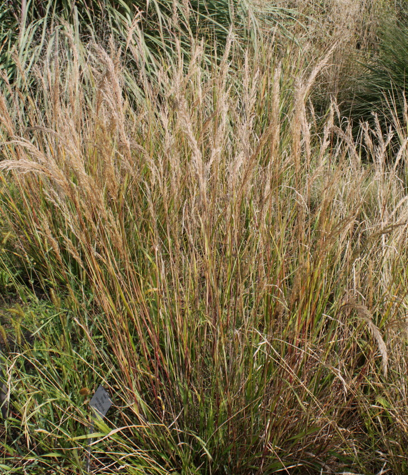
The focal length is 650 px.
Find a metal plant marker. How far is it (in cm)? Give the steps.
Position in the image: (99, 412)
Edge pixels: (87, 471), (104, 388)
Size in pixels = √((104 − 87)² + (471 − 388)²) = 85 px
Real size ≈ 25.0 cm
Distance from the camera = focal length × real size ÷ size in pixels = 650 × 25.0 ÷ 85 = 191.2 cm
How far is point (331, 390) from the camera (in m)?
1.975
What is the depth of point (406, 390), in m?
2.014
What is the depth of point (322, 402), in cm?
199.2
